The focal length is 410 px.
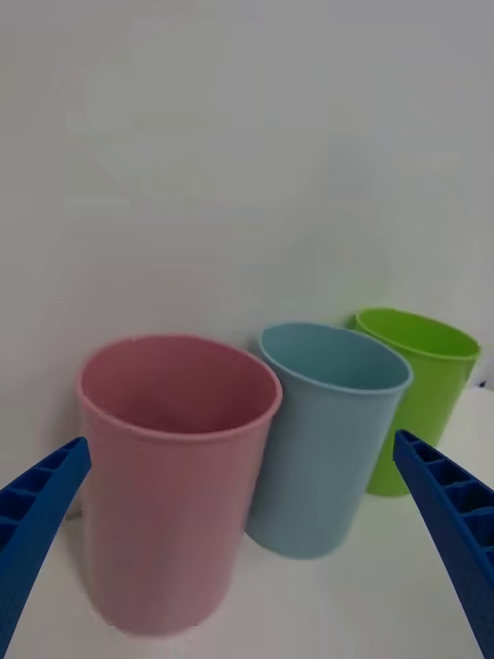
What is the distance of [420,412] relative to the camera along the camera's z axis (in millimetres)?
496

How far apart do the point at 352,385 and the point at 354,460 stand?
12.0cm

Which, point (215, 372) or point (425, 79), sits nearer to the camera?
point (215, 372)

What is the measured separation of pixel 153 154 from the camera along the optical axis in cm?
35.1

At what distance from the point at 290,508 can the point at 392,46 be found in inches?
19.89

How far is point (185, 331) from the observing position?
1.437 feet

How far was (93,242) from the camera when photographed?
35.3 centimetres

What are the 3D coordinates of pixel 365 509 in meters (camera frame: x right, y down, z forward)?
(0.156, 0.229, 0.520)

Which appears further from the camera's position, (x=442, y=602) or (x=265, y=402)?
(x=442, y=602)

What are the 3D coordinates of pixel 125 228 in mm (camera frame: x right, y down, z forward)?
(-108, -93, 362)

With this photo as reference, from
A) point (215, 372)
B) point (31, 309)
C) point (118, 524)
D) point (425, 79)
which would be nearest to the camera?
point (118, 524)

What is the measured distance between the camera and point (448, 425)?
73.5 centimetres

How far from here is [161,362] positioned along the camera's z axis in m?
0.404

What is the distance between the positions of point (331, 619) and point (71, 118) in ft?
1.622

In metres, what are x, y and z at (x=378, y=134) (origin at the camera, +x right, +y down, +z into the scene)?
(0.155, -0.231, 0.470)

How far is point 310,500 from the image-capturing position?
407 millimetres

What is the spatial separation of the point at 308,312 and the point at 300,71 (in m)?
0.268

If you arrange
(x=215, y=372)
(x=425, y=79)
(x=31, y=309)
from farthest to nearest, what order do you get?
(x=425, y=79)
(x=215, y=372)
(x=31, y=309)

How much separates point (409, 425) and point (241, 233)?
0.314m

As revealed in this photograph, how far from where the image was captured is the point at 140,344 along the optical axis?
388mm

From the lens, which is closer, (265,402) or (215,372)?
(265,402)

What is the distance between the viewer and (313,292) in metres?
0.519

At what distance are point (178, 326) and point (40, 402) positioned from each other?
15.1 centimetres
